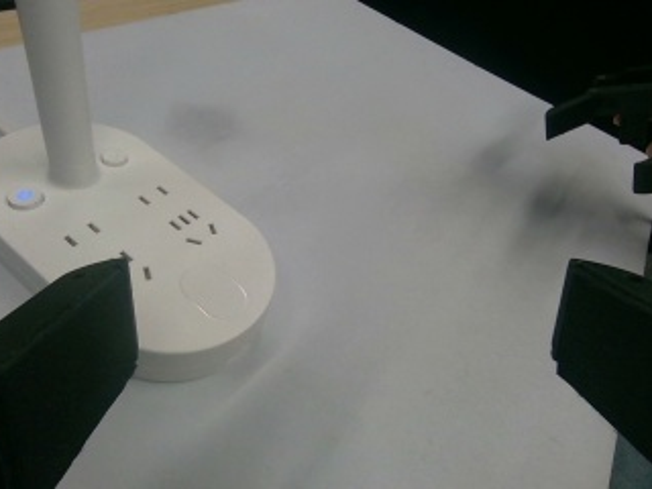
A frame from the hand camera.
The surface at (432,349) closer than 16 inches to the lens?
yes

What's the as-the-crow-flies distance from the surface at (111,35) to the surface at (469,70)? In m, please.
0.411 metres

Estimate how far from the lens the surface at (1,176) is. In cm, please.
21.7 centimetres

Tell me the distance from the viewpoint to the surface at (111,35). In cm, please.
38.6 centimetres

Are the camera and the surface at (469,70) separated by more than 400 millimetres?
yes

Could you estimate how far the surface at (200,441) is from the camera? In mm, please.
194 millimetres

